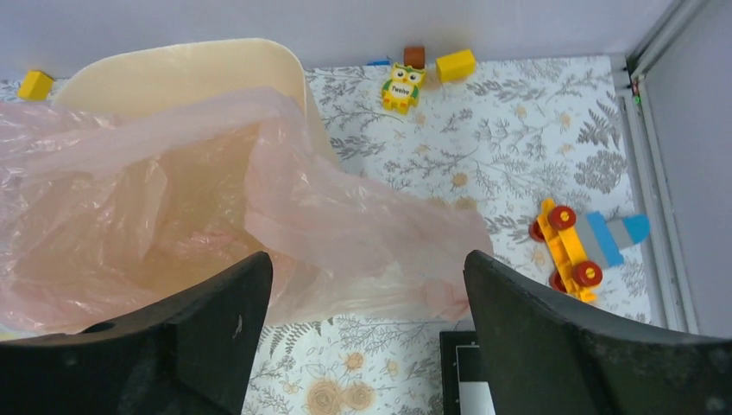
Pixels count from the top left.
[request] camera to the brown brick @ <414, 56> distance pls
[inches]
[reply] It's about 20.9 in away.
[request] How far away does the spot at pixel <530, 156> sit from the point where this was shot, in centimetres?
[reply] Depth: 49.3 cm.
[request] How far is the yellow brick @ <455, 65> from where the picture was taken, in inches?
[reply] About 20.5 in from the camera.
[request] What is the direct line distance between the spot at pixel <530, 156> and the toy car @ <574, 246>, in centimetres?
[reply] Close to 14.2 cm.
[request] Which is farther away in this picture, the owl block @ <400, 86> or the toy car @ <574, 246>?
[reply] The owl block is more distant.
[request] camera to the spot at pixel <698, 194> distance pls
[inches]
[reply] Estimated at 17.2 in.
